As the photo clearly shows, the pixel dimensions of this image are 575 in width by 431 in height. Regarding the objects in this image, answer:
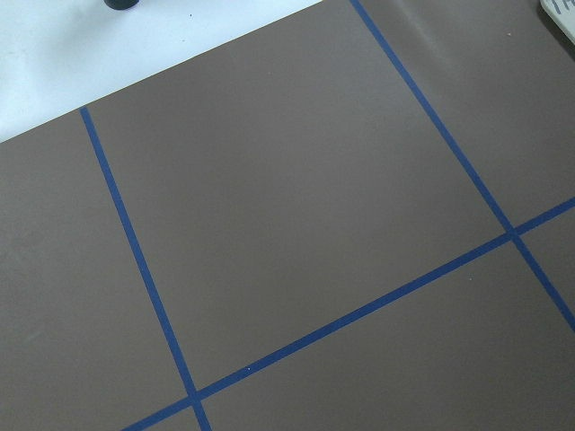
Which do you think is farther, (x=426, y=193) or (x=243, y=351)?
(x=426, y=193)

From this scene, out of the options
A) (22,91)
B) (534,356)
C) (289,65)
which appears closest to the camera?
(534,356)

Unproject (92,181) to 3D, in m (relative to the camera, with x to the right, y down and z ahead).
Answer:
(-0.245, -0.045, 0.523)

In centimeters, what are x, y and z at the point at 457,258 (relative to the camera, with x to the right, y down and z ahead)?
(19.3, 4.6, 47.6)

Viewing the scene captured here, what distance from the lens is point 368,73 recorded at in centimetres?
54.8

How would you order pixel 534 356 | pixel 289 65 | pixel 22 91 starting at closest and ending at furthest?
pixel 534 356
pixel 289 65
pixel 22 91

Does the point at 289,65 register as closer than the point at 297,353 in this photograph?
No

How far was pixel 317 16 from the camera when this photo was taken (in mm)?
576

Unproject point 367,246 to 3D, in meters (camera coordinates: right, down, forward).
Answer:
(0.092, 0.033, 0.484)

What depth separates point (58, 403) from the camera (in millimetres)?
451

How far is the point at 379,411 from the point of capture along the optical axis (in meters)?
0.436

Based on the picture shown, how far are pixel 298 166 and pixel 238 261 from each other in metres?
0.138

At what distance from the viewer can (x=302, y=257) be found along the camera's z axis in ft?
1.588

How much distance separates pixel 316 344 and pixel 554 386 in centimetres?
25.2

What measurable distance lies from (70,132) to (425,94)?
1.514ft

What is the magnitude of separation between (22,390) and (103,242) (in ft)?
0.592

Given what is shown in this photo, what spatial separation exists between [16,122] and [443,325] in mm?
687

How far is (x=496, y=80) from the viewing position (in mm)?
537

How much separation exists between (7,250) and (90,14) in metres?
0.443

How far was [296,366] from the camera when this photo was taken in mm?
451

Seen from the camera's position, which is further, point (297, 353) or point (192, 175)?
point (192, 175)

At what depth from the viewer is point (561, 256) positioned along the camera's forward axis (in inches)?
18.56

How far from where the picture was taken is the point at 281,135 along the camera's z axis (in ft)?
1.735
